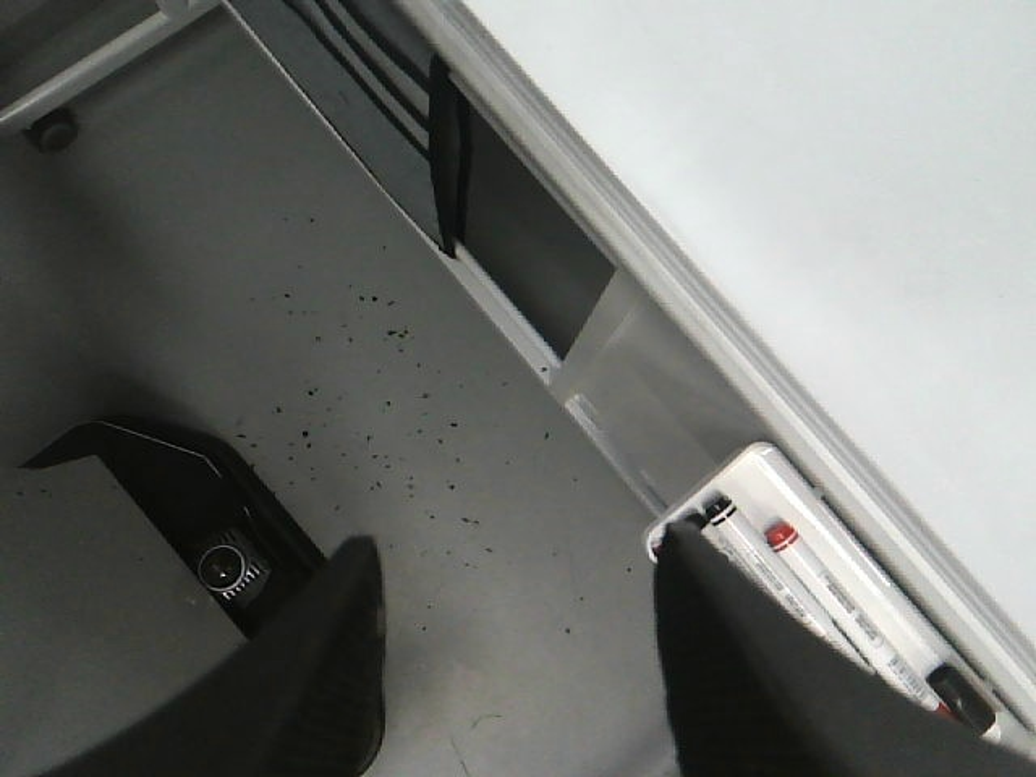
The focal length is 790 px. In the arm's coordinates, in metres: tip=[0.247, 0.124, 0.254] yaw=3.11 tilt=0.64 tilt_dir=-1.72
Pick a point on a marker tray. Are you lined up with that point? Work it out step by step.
Marker tray: at (763, 488)
Spot straight below the gripper: (460, 599)
Gap right in the image ≈ 0.147 m
Gap up in the image ≈ 0.050 m
Image right, in the arm's axes = (cos(yaw), sin(yaw)) = (cos(3.11), sin(3.11)) = (-1.000, 0.032)
Image up, in the arm's axes = (-sin(yaw), cos(yaw)) = (-0.032, -1.000)
Move = gap right × image right + gap up × image up = 0.147 × (-1.000, 0.032) + 0.050 × (-0.032, -1.000) = (-0.149, -0.045) m
Goal = tip + move = (0.247, 0.124) + (-0.149, -0.045) = (0.098, 0.079) m
Distance to move = √((-0.149)² + (-0.045)²) = 0.156 m
Lined up (within 0.02 m)? 0.156 ≥ 0.02, so no
